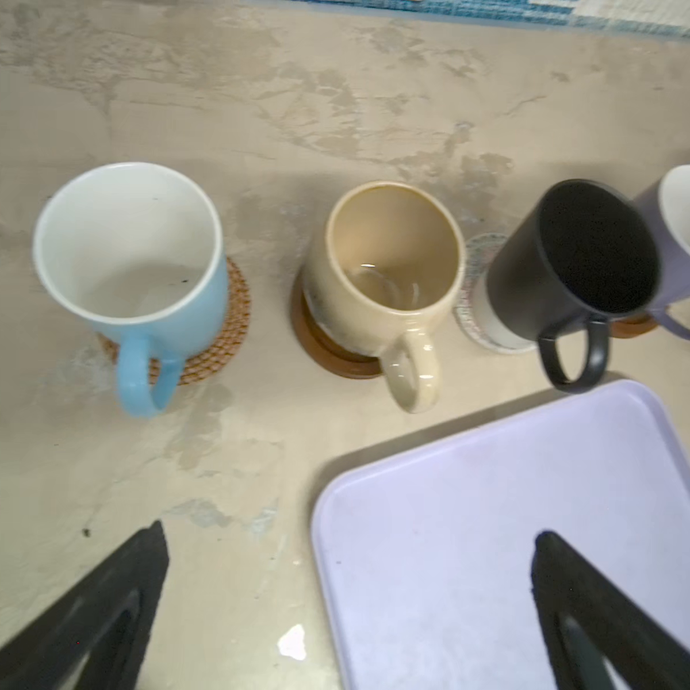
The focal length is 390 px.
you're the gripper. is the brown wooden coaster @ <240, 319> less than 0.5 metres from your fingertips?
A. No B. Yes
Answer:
B
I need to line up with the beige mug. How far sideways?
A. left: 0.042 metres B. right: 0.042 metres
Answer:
B
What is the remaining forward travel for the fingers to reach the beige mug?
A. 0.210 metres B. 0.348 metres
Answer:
A
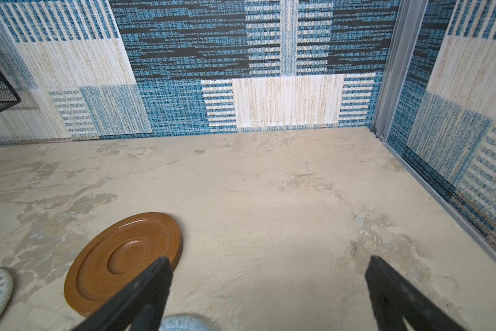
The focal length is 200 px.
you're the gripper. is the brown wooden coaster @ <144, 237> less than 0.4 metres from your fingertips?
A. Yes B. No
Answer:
A
